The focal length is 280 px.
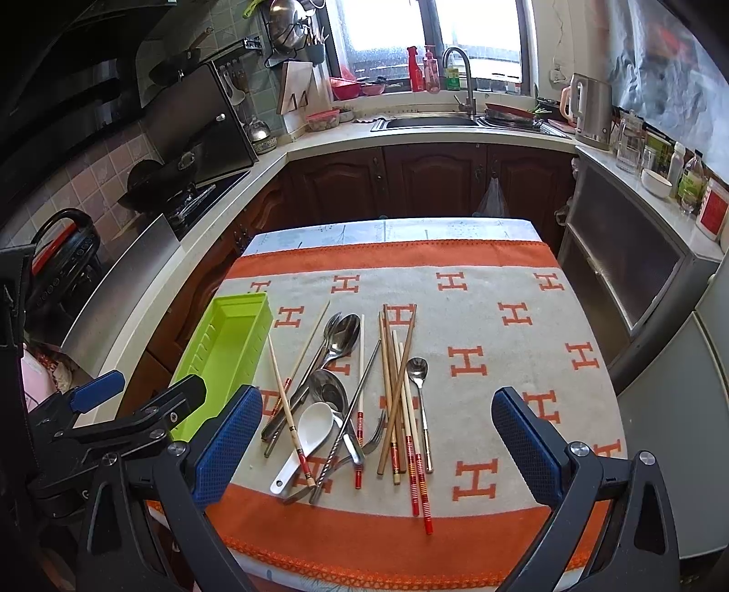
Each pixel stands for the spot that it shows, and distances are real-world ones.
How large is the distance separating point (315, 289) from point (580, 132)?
114.1 centimetres

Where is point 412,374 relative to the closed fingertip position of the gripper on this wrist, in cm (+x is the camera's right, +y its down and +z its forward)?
(4.2, 4.0, 20.7)

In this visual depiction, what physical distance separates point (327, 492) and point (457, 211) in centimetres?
101.3

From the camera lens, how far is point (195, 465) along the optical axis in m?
0.063

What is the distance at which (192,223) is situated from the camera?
55.3 centimetres

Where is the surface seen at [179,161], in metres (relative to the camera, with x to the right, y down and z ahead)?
(-0.522, -0.398, 0.524)

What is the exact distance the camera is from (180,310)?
47.0cm

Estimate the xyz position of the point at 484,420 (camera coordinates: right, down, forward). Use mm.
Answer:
(123, 123, 287)

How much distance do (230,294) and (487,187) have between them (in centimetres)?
91.2

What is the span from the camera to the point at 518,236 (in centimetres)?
51.2

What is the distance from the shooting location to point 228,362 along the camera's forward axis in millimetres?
390

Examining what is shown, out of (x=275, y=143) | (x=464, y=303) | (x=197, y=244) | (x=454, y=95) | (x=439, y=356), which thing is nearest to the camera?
(x=439, y=356)

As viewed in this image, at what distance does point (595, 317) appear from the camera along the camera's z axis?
747 millimetres

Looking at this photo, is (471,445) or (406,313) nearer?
(471,445)

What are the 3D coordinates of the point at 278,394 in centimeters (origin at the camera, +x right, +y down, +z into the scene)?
(-13.2, 11.1, 34.8)

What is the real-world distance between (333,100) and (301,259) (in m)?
1.194

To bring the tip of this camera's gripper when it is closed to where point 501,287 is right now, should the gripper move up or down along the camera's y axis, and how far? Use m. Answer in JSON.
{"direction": "up", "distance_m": 0.075}

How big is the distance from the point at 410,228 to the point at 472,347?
1.021 feet

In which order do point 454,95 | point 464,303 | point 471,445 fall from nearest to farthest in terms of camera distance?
1. point 471,445
2. point 464,303
3. point 454,95

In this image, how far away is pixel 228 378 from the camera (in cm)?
37.0

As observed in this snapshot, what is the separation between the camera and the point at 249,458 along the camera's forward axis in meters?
0.288

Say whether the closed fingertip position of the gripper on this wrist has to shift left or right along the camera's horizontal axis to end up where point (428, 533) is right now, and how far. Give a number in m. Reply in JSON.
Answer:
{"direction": "right", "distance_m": 0.050}

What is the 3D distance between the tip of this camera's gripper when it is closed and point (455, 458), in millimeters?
199

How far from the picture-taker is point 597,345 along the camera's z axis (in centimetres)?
31.9

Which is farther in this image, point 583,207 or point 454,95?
point 454,95

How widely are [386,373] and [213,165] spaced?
1.007 m

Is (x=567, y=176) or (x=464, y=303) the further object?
(x=567, y=176)
